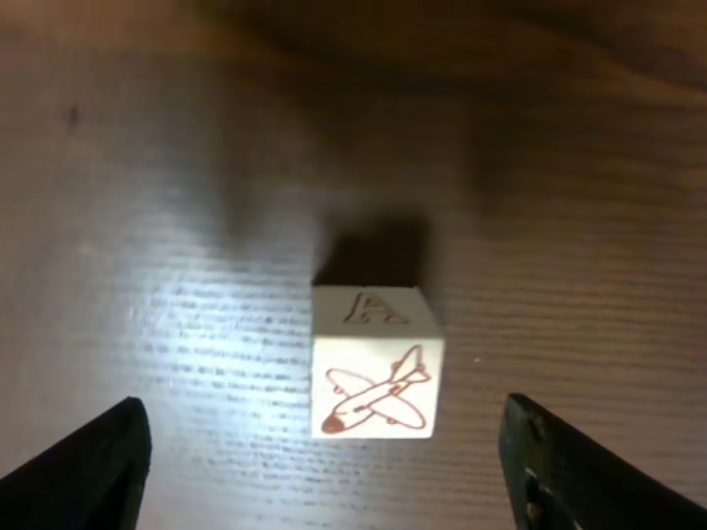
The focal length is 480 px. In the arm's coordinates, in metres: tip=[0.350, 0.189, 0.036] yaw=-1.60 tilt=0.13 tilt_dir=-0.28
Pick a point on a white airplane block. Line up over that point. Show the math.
White airplane block: pixel (374, 374)
Where the gripper would land: (312, 389)
Offset right in the picture ~ 0.014 m
Offset up in the picture ~ 0.003 m
Picture right, in the arm's axes = (cos(yaw), sin(yaw)) = (cos(-1.60), sin(-1.60)) = (-0.029, -1.000)
Picture up, in the arm's axes = (-sin(yaw), cos(yaw)) = (1.000, -0.029)
Move = offset right * picture right + offset up * picture up = 0.014 * (-0.029, -1.000) + 0.003 * (1.000, -0.029) = (0.003, -0.014) m
Goal = tip + move = (0.350, 0.189) + (0.003, -0.014) = (0.353, 0.175) m
Length of the move = sqrt(0.003**2 + (-0.014)**2) = 0.014 m
Lined up before moving (within 0.02 m)? 0.014 < 0.02, so yes
